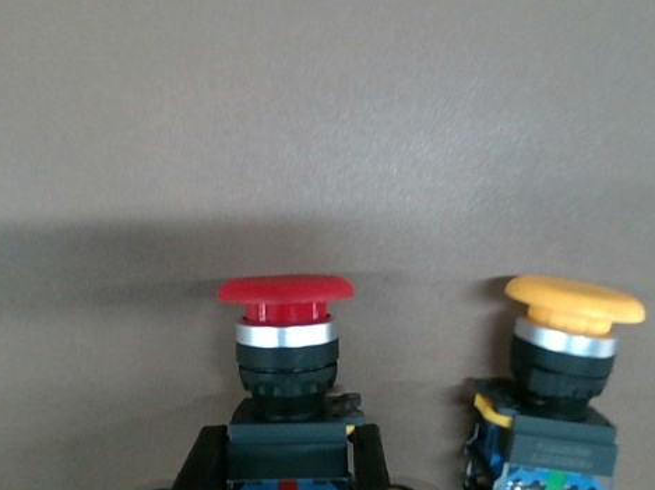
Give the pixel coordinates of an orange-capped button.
column 562, row 397

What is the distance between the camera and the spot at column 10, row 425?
17 cm

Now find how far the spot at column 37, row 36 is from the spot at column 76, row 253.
7 cm

